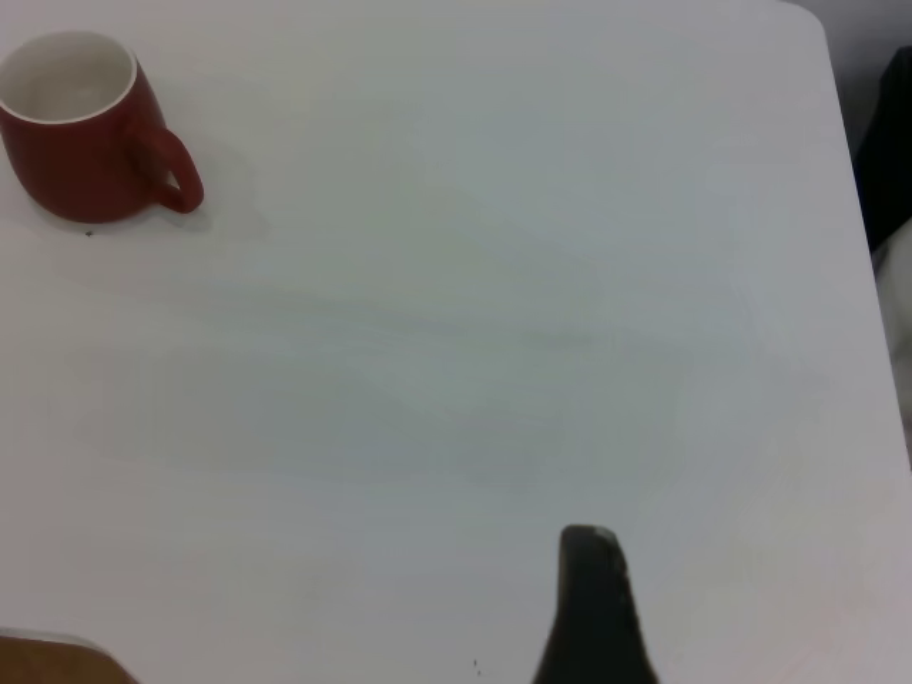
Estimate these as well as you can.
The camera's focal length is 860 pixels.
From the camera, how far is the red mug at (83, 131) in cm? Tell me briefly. The camera is 48.8 cm from the red mug at (83, 131).
